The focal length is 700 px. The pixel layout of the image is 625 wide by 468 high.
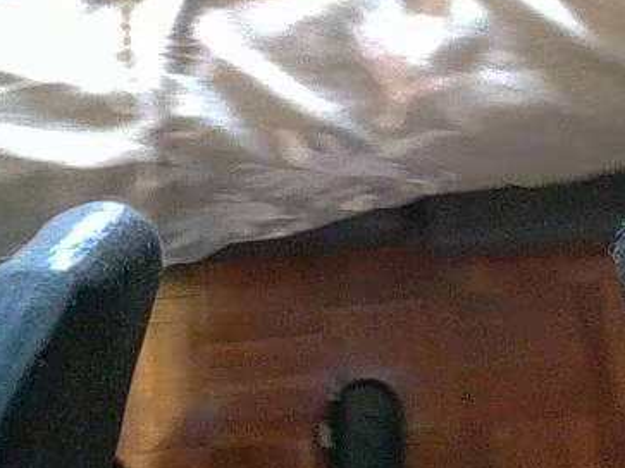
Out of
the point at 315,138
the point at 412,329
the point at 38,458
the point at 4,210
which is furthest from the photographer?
the point at 412,329

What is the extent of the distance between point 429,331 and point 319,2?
1.589 feet

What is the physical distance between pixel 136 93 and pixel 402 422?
19.47 inches

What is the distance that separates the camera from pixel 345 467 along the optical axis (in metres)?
0.687

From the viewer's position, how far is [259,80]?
31.3cm

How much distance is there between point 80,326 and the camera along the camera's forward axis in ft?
0.248

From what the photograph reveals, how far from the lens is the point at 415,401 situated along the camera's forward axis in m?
0.717

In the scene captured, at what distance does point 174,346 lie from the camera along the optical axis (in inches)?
29.94

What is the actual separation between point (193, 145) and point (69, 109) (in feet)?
0.193

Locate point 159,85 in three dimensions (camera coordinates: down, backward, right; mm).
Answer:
(-68, -319, -70)

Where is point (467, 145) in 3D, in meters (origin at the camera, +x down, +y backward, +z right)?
(-0.044, -0.334, 0.077)

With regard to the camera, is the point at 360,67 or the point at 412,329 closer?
the point at 360,67

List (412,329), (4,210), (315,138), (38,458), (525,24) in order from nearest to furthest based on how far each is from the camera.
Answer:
(38,458) → (525,24) → (315,138) → (4,210) → (412,329)

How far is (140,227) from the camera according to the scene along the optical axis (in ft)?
0.325

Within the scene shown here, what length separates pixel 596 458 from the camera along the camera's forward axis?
0.687 m

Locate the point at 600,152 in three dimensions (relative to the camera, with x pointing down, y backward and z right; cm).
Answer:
(-4.2, -34.2, 14.9)

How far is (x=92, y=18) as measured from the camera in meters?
0.316

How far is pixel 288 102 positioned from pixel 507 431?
51.3 cm

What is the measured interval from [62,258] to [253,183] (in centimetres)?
28.2

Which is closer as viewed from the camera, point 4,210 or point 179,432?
point 4,210

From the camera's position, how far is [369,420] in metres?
0.694

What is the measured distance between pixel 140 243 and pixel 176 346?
0.684m

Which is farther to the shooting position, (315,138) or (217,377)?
(217,377)
